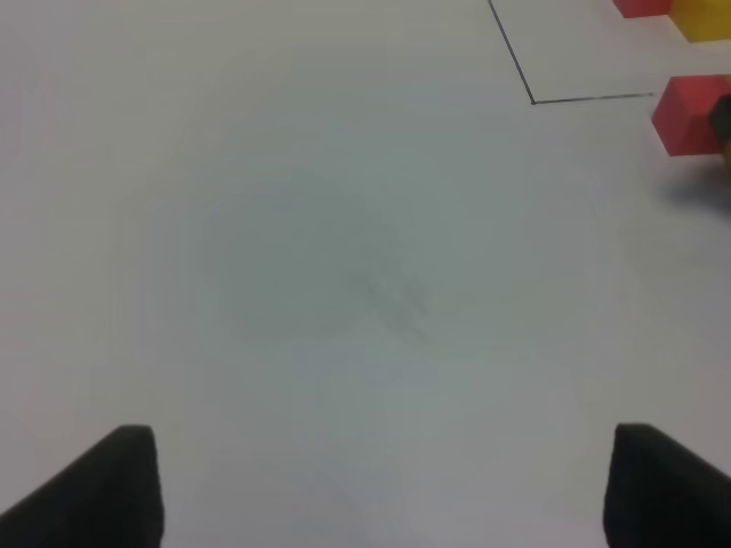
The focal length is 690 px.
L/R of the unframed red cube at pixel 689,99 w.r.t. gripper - right
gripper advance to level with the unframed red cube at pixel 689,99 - 0.38m
